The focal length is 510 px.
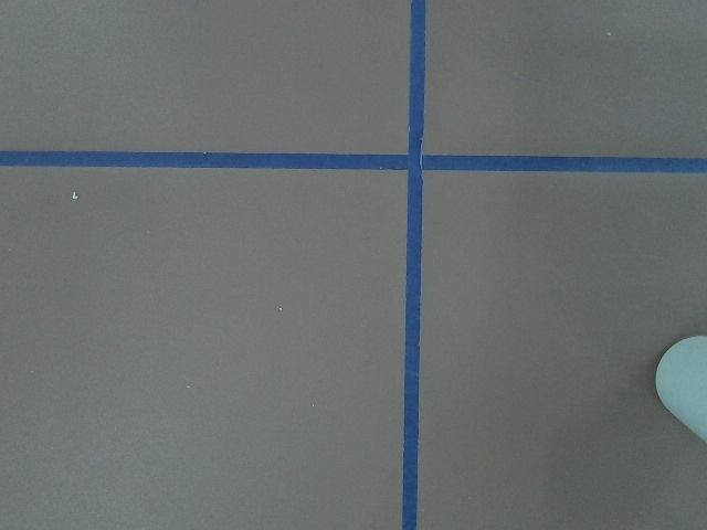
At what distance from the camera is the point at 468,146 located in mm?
335

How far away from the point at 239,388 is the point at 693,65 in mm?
365

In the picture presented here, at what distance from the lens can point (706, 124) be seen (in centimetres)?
33.3

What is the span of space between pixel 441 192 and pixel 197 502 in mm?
265

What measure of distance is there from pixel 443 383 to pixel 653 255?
16.2cm

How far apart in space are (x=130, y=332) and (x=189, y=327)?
0.129 ft

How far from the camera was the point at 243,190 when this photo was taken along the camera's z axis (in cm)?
33.6

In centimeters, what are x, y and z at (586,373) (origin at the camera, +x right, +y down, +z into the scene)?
(15.5, 7.1, 34.3)

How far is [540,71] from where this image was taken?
0.33 m

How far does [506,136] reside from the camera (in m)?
0.33

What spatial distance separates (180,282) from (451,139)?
0.658 ft

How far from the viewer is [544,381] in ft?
1.13

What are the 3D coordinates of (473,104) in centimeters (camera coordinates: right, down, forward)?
(7.7, -10.6, 33.3)

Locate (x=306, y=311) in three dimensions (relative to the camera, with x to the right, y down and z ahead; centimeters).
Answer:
(-3.2, 2.9, 34.1)

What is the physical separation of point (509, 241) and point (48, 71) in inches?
12.63

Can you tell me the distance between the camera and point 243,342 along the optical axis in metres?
0.34

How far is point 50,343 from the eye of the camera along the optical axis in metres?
0.34

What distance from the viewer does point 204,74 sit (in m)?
0.33
